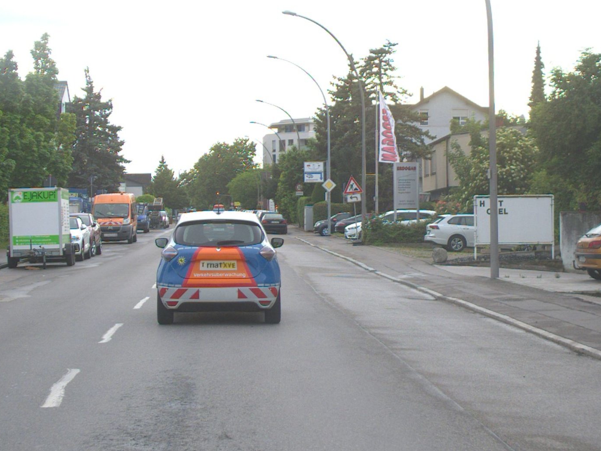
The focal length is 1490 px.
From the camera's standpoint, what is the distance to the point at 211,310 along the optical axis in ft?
63.9

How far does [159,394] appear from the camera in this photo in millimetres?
12508

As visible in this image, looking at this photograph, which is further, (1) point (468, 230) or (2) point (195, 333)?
(1) point (468, 230)

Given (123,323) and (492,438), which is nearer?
(492,438)

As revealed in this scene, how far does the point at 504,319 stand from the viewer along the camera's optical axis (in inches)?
872

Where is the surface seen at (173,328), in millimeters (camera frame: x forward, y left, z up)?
(19690, 1673, -1348)

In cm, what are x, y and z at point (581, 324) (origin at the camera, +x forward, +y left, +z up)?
(2020, -378, -132)

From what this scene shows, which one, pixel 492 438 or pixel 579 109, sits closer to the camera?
pixel 492 438

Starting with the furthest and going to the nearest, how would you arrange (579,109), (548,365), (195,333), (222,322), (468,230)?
(468,230)
(579,109)
(222,322)
(195,333)
(548,365)

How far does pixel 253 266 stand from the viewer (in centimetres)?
1960

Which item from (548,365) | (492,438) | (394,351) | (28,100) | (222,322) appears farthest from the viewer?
(28,100)

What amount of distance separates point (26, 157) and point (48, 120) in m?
9.80

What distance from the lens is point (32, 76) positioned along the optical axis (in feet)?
253

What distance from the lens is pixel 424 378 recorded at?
13908mm

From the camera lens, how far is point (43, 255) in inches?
1689

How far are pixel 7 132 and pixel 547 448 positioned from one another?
5799 centimetres

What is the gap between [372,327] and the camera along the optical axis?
19973 mm

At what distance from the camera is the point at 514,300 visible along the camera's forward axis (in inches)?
996

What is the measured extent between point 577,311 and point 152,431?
527 inches

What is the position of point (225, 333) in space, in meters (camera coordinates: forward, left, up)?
(18.86, 0.95, -1.36)

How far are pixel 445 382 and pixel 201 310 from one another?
21.4 feet

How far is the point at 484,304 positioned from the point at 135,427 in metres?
14.6

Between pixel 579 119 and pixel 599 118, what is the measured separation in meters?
0.77
